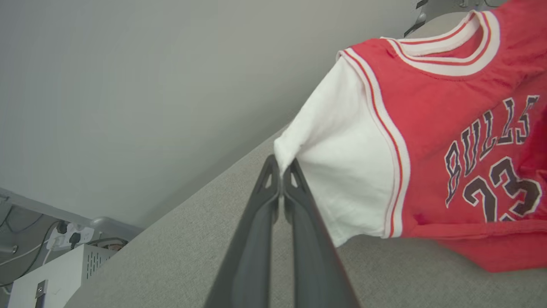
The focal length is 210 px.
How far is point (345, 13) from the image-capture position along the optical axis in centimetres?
50.2

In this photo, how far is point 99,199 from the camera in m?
0.487

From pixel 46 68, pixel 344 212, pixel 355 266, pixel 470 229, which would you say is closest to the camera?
pixel 344 212

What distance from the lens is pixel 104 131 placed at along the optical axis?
391mm

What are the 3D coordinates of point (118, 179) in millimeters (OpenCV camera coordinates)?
(-359, 60, 480)

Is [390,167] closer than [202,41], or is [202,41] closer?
[390,167]

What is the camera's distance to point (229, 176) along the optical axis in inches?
14.61

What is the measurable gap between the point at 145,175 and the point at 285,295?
17.23 inches

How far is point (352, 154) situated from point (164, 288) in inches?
11.84

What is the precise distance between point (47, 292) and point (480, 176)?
0.945 meters

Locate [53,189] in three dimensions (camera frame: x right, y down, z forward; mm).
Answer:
(-454, 73, 412)

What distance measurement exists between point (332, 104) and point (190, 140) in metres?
0.446

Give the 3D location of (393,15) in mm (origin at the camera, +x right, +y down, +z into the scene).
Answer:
(358, -413, 598)

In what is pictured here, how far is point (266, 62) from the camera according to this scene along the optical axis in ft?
1.572

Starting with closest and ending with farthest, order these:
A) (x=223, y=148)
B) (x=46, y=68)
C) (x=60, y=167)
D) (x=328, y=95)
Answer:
(x=328, y=95), (x=46, y=68), (x=60, y=167), (x=223, y=148)

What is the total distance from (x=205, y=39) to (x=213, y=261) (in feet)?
1.218

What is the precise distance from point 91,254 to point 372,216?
2.593 feet

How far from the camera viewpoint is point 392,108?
16.6cm

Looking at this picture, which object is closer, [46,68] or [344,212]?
[344,212]

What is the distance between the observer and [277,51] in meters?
0.475

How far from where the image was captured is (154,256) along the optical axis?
31.1 cm

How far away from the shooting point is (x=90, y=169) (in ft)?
1.405
